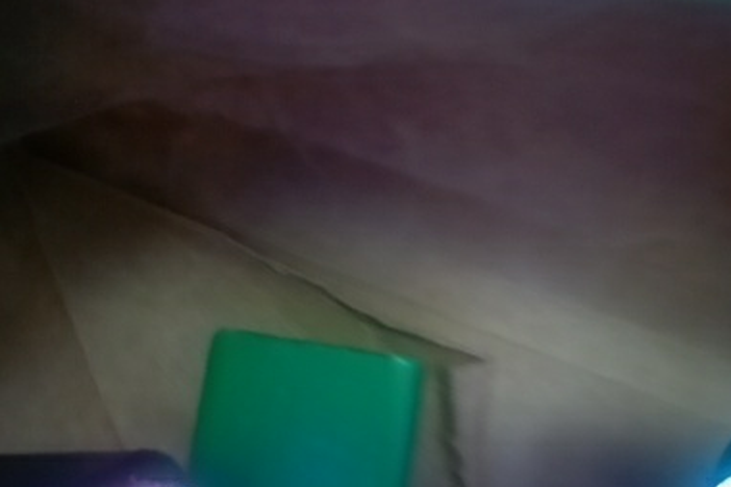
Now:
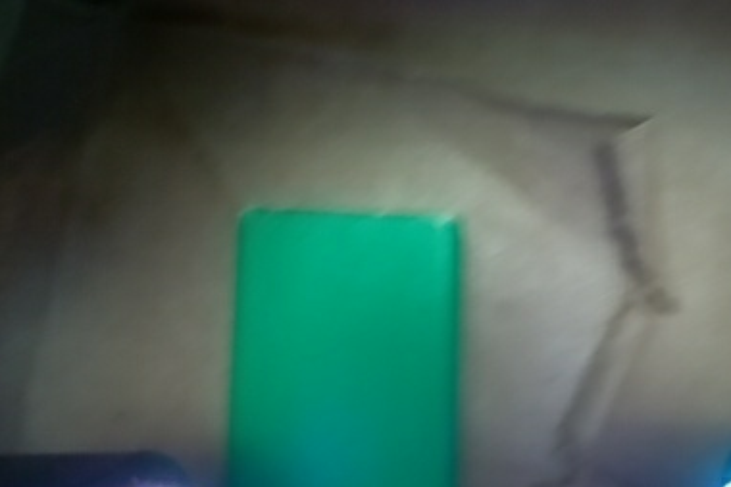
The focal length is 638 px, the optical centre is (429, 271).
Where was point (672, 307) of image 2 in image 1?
out of view
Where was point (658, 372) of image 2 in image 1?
out of view
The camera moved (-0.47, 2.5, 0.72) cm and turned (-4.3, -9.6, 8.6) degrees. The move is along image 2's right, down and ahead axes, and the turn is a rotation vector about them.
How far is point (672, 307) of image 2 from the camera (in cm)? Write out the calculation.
In image 1: out of view, so can't triangulate
Depth by eye ~ 9.6 cm
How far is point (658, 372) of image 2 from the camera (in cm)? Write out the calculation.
In image 1: out of view, so can't triangulate
Depth by eye ~ 9.6 cm
